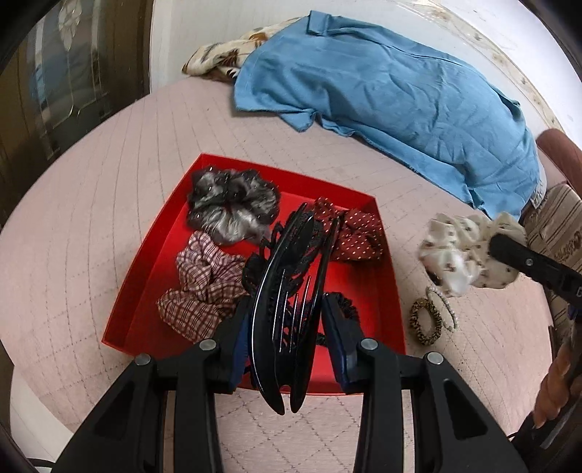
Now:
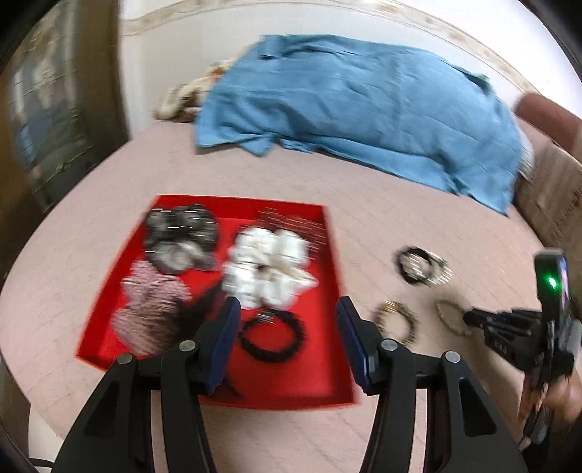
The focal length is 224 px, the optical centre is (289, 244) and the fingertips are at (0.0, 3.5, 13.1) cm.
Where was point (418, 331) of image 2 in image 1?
[441, 328]
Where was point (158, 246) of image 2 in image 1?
[209, 211]
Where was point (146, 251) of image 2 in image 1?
[195, 215]
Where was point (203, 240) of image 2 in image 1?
[260, 211]
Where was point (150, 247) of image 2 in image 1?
[199, 211]
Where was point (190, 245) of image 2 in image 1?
[246, 214]
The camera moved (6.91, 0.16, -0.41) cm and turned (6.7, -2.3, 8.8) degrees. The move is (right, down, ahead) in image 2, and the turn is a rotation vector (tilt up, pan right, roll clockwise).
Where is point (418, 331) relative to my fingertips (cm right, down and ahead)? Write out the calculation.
Same point in image 1: (441, 328)
Lens distortion: too large to triangulate
Estimated depth: about 20.9 cm
Right of the camera: about 14.7 cm
Down from the camera: about 9.9 cm
From the fingertips = (right, down, depth) - fingertips = (14.7, 9.9, 20.9) - (0.0, 3.5, 13.1) = (14.7, 6.4, 7.8) cm
Between the fingers? no
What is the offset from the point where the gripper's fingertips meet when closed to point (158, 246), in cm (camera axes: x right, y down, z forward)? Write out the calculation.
Same point in image 1: (209, 211)
Lens distortion: too large to triangulate
Estimated depth: about 20.8 cm
Right of the camera: about -13.9 cm
Down from the camera: about 0.3 cm
From the fingertips = (right, down, depth) - fingertips = (-13.9, 0.3, 20.8) - (0.0, 3.5, 13.1) = (-13.9, -3.2, 7.7) cm
Between the fingers? no
